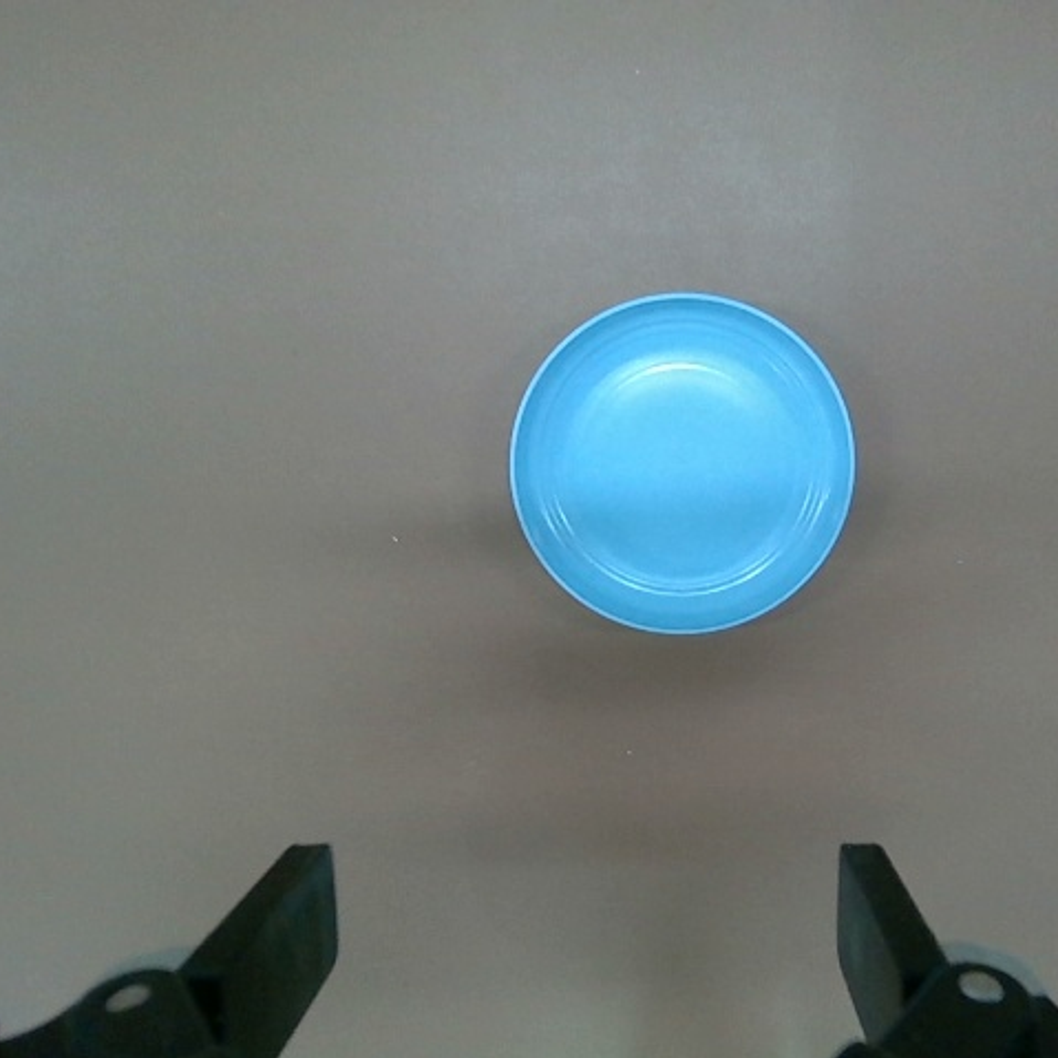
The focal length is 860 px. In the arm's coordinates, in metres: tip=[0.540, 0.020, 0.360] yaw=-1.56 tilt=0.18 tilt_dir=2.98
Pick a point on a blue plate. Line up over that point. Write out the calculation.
Blue plate: pixel (685, 464)
Spot straight below the gripper: (643, 487)
Error right in the image ≈ 0.025 m
Error up in the image ≈ 0.014 m
Image right, in the arm's axes = (cos(yaw), sin(yaw)) = (cos(-1.56), sin(-1.56)) = (0.011, -1.000)
Image up, in the arm's axes = (-sin(yaw), cos(yaw)) = (1.000, 0.011)
Move = error right × image right + error up × image up = 0.025 × (0.011, -1.000) + 0.014 × (1.000, 0.011) = (0.014, -0.025) m
Goal = tip + move = (0.540, 0.020) + (0.014, -0.025) = (0.554, -0.005) m
Distance to move = √(0.014² + (-0.025)²) = 0.029 m
Already lined up (within 0.02 m)? 0.029 ≥ 0.02, so no
